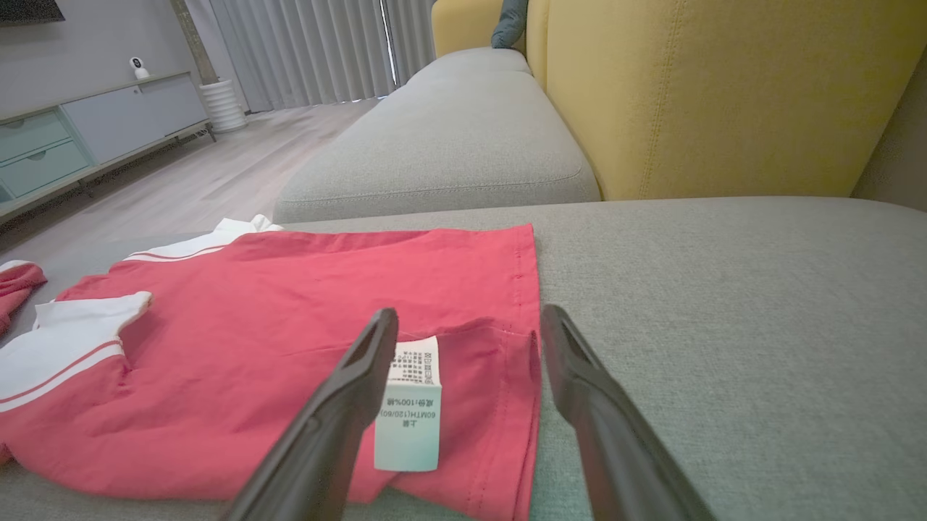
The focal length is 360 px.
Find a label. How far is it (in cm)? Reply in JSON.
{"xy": [408, 405], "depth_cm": 14.4}
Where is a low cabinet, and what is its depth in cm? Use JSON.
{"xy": [87, 131], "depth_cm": 180.0}
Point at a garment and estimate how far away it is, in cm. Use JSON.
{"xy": [290, 326], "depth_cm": 24.4}
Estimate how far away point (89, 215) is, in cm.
171.0
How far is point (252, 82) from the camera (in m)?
3.396
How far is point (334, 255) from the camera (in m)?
0.325
